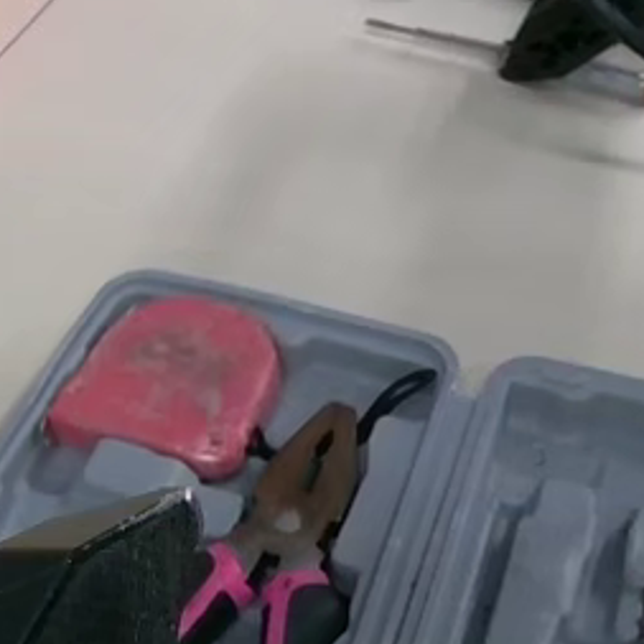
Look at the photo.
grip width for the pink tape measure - 6.0 centimeters.
